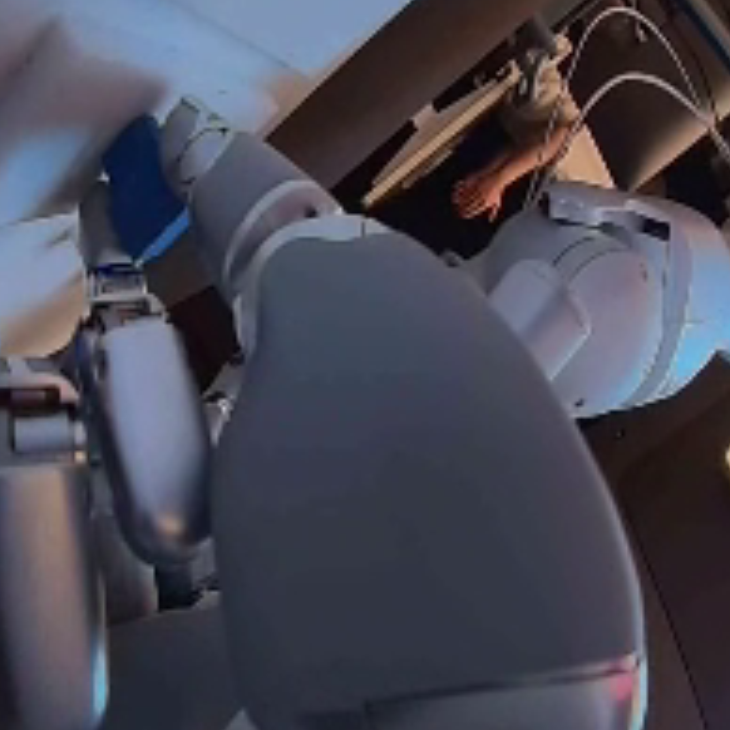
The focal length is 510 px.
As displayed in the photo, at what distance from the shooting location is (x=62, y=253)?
0.553 feet

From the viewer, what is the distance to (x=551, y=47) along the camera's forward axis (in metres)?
1.16

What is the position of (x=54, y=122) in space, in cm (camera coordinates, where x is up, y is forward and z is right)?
(4.1, 8.7, -6.4)

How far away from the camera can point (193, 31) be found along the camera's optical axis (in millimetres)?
108

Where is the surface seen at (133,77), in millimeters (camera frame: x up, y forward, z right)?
(53, 99, -51)

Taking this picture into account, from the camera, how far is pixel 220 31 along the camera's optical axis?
11.8 centimetres

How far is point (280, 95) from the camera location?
0.19 metres

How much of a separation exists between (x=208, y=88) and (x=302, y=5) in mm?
34

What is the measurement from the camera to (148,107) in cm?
11.5

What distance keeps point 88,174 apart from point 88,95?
0.03 meters

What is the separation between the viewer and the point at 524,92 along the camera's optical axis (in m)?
1.44

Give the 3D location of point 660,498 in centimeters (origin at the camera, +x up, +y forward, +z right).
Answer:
(-52.4, 229.9, 144.8)

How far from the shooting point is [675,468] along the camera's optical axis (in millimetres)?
2371

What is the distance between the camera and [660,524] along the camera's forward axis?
217.5 cm
